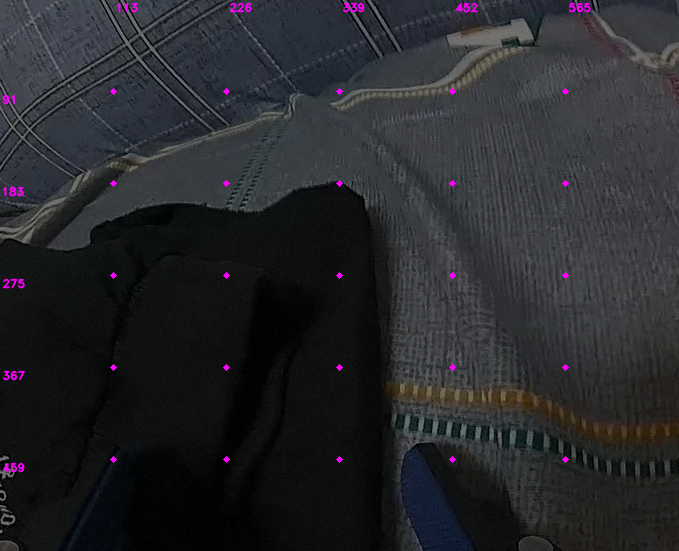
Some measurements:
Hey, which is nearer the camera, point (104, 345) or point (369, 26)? point (104, 345)
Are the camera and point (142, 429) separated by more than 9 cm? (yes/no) yes
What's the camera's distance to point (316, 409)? around 12.4 cm
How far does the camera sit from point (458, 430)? around 11.9 cm
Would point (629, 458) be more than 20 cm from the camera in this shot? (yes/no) no
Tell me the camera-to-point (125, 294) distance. around 13.8 cm
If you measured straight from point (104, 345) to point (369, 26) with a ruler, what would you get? around 29.1 cm
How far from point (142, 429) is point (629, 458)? around 12.3 cm
